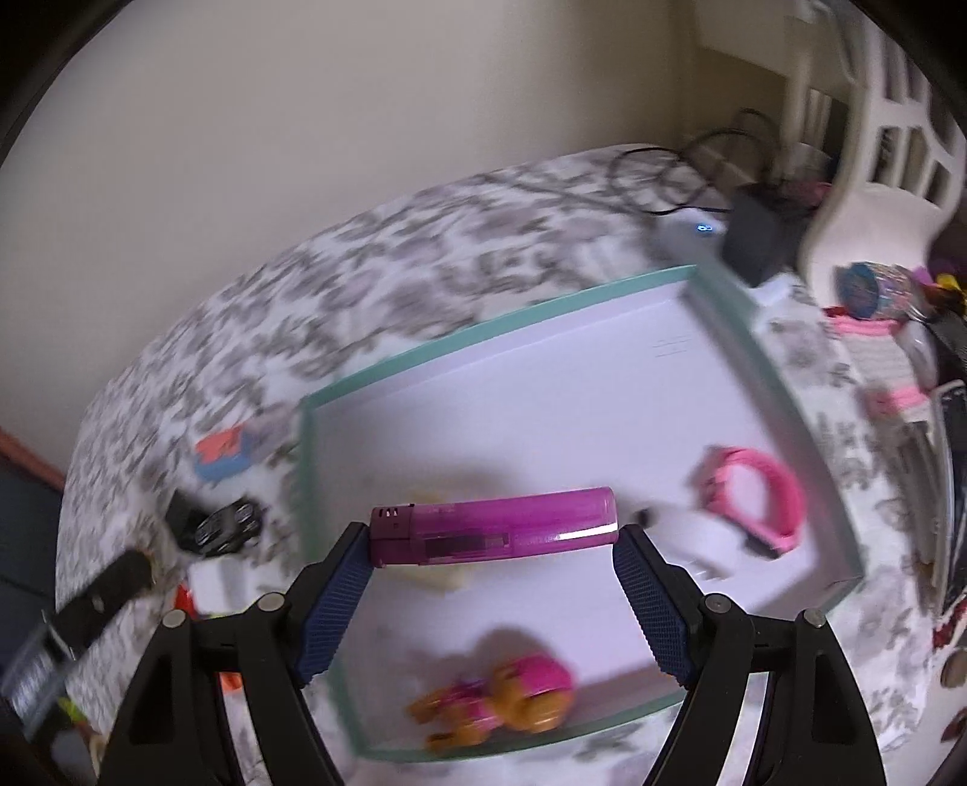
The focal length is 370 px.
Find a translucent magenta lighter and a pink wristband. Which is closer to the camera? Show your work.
Translucent magenta lighter: at (493, 526), depth ≈ 11.2 cm
Pink wristband: at (756, 496), depth ≈ 17.1 cm
Comparison: 11.2 < 17.1
Closer: translucent magenta lighter
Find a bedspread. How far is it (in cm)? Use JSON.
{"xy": [423, 242], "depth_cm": 33.2}
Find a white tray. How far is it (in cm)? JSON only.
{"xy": [496, 323], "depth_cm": 23.0}
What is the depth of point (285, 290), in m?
0.362
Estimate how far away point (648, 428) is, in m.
0.205
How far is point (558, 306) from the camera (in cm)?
22.8
